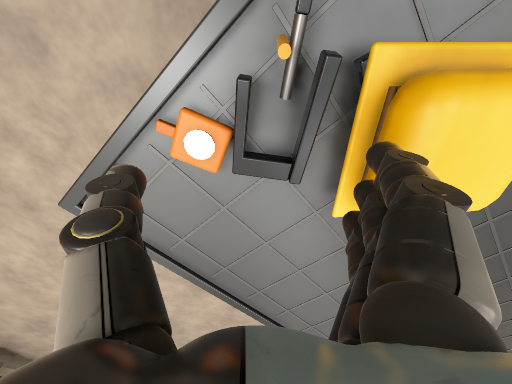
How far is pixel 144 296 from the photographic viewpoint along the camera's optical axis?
6.9 centimetres

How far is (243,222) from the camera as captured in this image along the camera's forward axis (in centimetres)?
46.5

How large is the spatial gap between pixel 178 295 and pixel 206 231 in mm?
1881

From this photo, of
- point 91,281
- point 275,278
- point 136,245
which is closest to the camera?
point 91,281

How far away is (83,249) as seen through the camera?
0.080 m

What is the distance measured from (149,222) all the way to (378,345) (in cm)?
50.1

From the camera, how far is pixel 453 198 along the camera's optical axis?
0.255ft

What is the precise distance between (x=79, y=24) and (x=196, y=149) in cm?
109.2

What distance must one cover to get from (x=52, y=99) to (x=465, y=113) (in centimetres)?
157.4

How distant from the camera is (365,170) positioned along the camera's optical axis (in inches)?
13.63

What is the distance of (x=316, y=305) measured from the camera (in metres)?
0.652

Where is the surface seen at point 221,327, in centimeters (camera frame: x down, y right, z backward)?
(154.3, -39.3, -233.8)

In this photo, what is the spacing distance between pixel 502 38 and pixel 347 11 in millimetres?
228

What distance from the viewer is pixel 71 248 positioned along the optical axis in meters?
0.081

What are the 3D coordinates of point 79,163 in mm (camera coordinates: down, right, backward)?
(-173, -1072, -1247)

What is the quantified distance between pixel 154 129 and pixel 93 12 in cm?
98.9

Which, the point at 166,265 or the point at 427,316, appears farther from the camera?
the point at 166,265

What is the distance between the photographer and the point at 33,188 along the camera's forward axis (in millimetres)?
1338

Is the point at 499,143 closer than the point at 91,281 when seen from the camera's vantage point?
No

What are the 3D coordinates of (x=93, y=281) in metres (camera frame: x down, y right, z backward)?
(0.030, -0.054, -0.068)

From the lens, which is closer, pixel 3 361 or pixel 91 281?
pixel 91 281

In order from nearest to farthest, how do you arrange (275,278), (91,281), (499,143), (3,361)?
1. (91,281)
2. (499,143)
3. (275,278)
4. (3,361)

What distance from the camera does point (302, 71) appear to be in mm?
309
